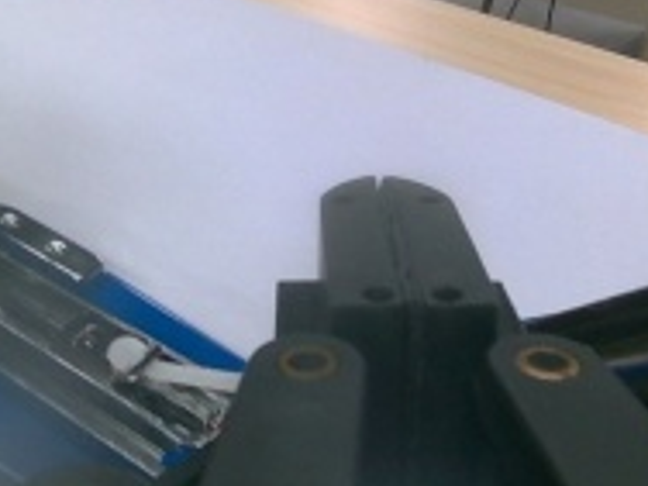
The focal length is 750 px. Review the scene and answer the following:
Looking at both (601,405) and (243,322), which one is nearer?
(601,405)

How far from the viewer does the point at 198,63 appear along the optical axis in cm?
29.2

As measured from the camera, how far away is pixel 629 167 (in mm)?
259

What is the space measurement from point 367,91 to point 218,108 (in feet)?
0.19

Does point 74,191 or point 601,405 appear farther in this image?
point 74,191

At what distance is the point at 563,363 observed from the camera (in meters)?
0.07

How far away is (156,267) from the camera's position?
0.21 m

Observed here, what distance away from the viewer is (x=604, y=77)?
34.9cm

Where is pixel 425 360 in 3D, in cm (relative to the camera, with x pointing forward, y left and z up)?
(7.6, -1.0, -1.2)

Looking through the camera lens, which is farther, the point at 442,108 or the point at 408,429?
the point at 442,108

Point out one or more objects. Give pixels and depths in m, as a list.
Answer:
- chrome magazine (29,301): 0.160 m

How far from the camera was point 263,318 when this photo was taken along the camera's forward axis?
198mm

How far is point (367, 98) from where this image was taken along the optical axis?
28.0 centimetres

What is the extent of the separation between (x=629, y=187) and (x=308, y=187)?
0.11 meters

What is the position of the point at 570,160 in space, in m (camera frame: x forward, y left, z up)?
(0.261, -0.086, 0.029)

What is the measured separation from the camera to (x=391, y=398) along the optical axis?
0.08 m

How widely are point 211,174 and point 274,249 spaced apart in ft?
0.13

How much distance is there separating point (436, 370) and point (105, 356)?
0.305ft
